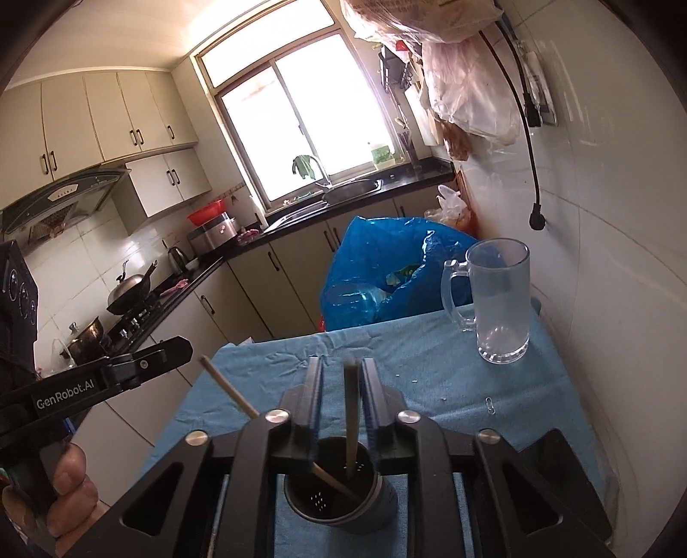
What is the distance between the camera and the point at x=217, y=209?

1.79 meters, roughly.

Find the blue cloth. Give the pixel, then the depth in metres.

x=429, y=377, 0.34 meters

